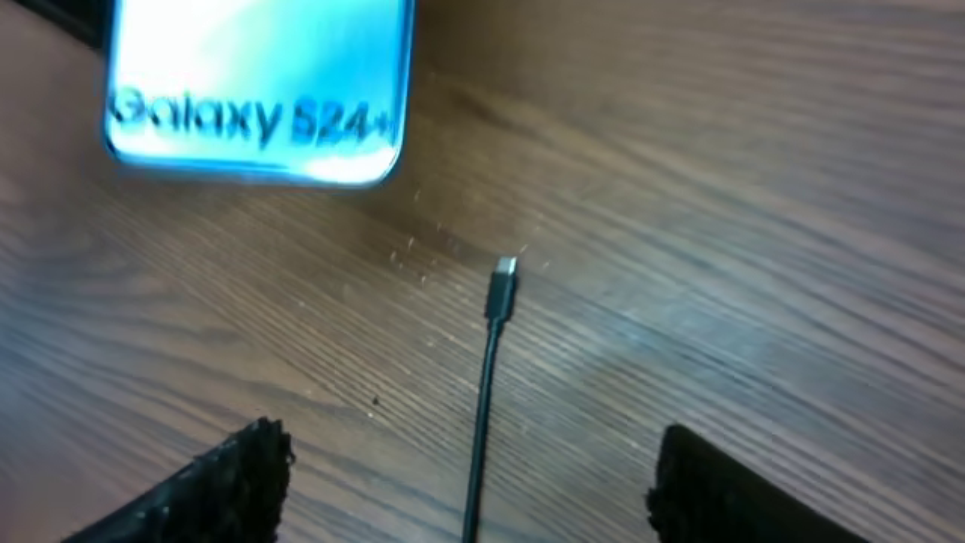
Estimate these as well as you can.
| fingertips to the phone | 97 millimeters |
